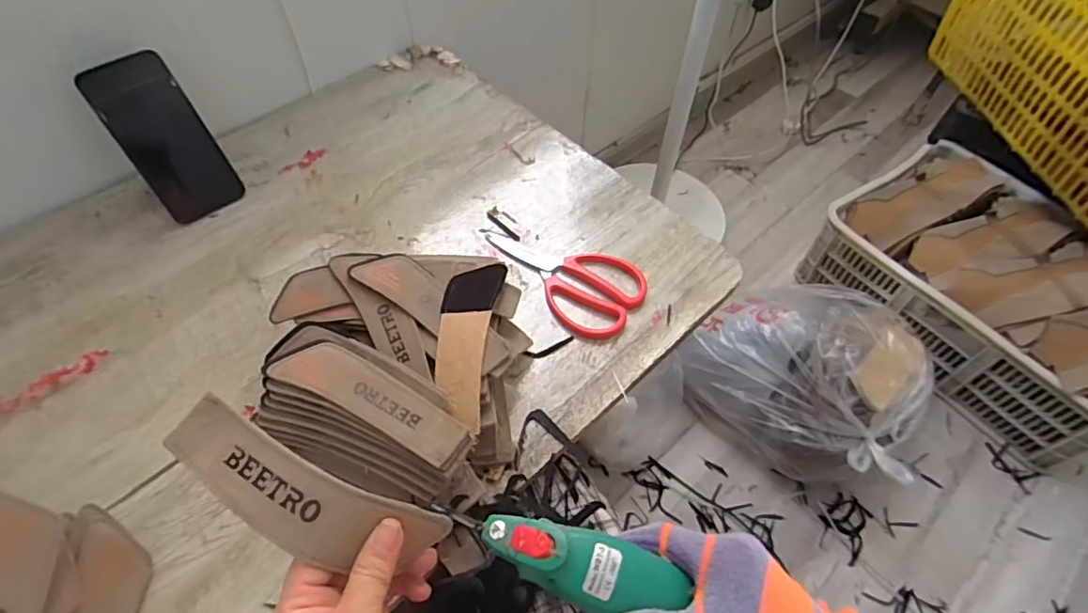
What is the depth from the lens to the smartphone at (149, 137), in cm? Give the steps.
Edges: (110, 61), (213, 212)
True size across the view ≈ 19.8 cm
Apparent size = √((213 − 110)² + (212 − 61)²) = 183 px
Focal length ≈ 560 px
Depth = focal length × true size / apparent size = 560 × 19.8 / 183 = 60.6 cm
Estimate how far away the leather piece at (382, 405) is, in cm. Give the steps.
Edges: (291, 354), (467, 450)
True size across the view ≈ 15.8 cm
Apparent size = √((467 − 291)² + (450 − 354)²) = 200 px
Depth = focal length × true size / apparent size = 560 × 15.8 / 200 = 44.2 cm
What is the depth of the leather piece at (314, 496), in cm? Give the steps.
Edges: (169, 432), (413, 560)
True size across the view ≈ 14.9 cm
Apparent size = √((413 − 169)² + (560 − 432)²) = 276 px
Depth = focal length × true size / apparent size = 560 × 14.9 / 276 = 30.2 cm
